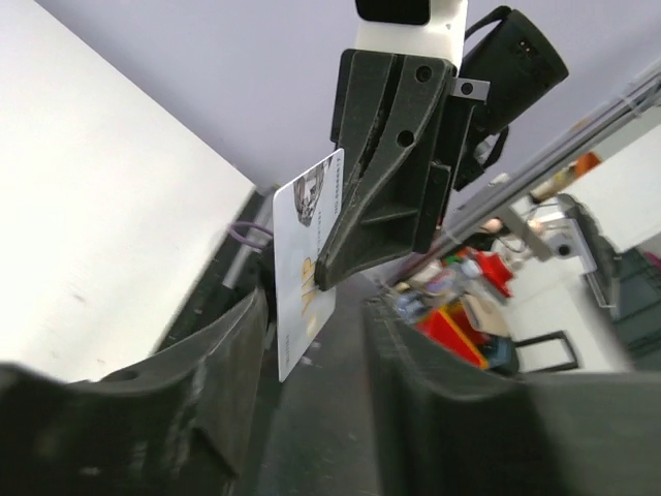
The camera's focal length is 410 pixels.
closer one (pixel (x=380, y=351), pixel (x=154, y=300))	pixel (x=380, y=351)
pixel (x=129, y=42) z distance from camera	0.646 metres
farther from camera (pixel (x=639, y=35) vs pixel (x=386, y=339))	pixel (x=639, y=35)
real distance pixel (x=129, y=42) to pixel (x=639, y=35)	0.766 metres
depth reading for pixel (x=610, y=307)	0.547 metres
